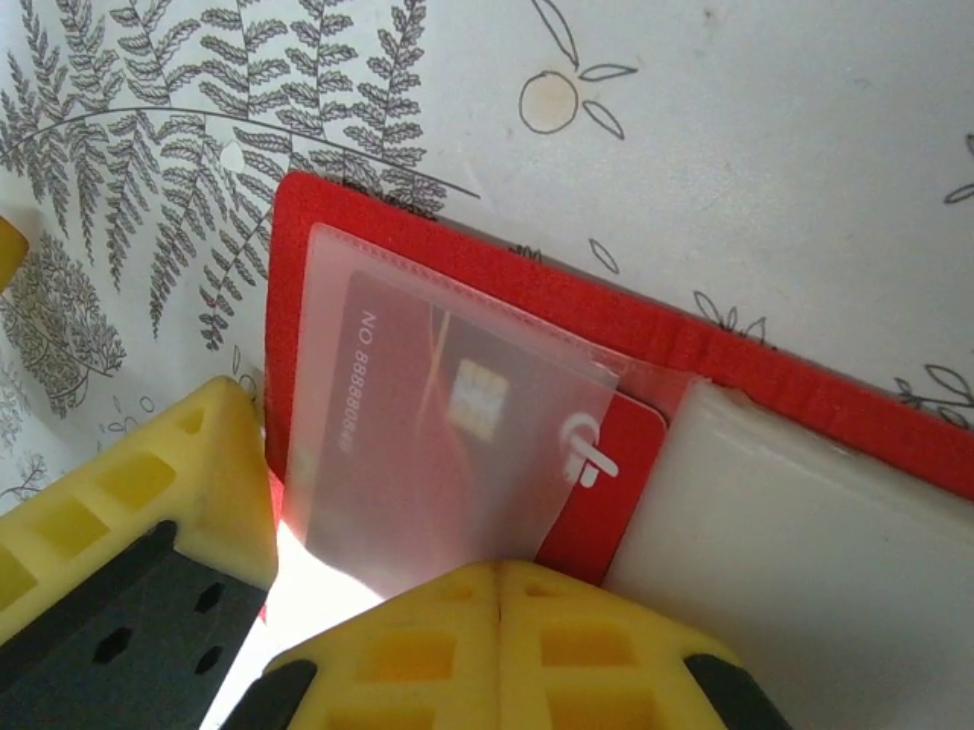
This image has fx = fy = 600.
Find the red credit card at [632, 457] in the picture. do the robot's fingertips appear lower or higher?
Lower.
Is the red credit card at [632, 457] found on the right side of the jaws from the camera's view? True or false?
True.
